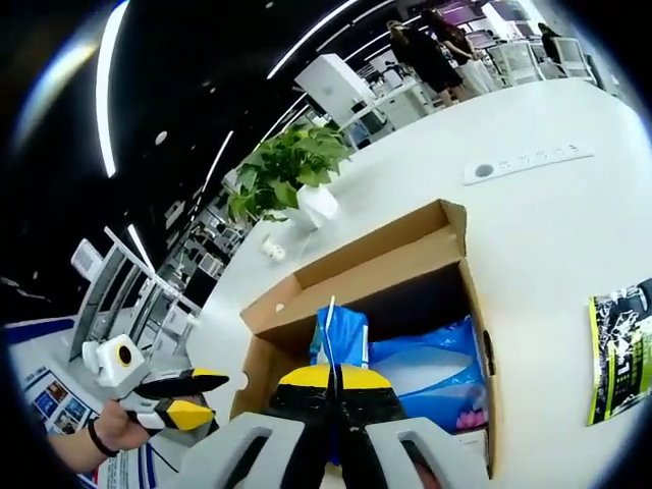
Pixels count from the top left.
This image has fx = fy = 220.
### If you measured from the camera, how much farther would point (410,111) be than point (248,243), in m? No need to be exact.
0.9

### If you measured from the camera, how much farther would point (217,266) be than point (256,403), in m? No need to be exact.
4.3

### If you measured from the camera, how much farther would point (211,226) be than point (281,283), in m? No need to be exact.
4.9

